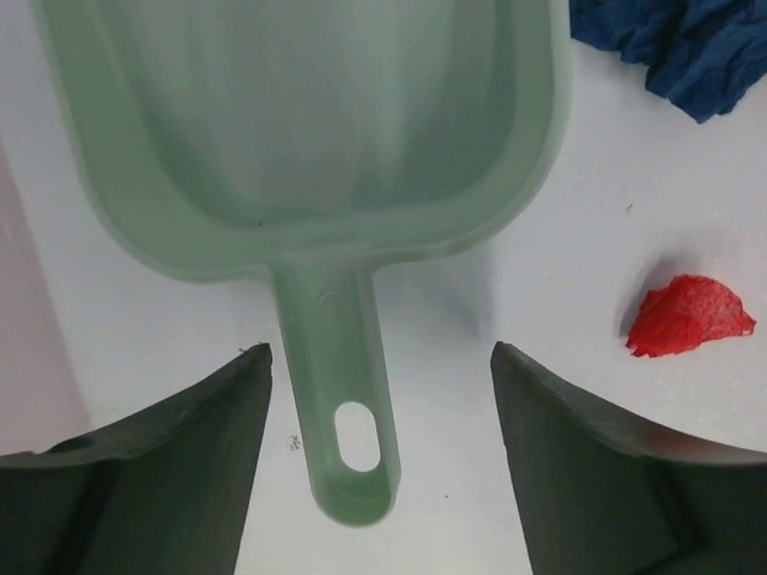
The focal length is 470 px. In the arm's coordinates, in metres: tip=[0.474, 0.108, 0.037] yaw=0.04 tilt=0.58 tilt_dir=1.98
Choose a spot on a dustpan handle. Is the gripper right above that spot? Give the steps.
Dustpan handle: pixel (326, 298)
Where the gripper would land: (381, 346)
Gap right in the picture ≈ -0.012 m
Gap up in the picture ≈ 0.021 m
Picture right, in the arm's axes = (cos(yaw), sin(yaw)) = (cos(0.04), sin(0.04)) = (0.999, 0.040)
Picture up, in the arm's axes = (-sin(yaw), cos(yaw)) = (-0.040, 0.999)
Move = gap right × picture right + gap up × picture up = -0.012 × (0.999, 0.040) + 0.021 × (-0.040, 0.999) = (-0.013, 0.020) m
Goal = tip + move = (0.474, 0.108) + (-0.013, 0.020) = (0.461, 0.128) m
Length of the move = √((-0.013)² + 0.020²) = 0.024 m
Lined up (within 0.02 m)? 0.024 ≥ 0.02, so no
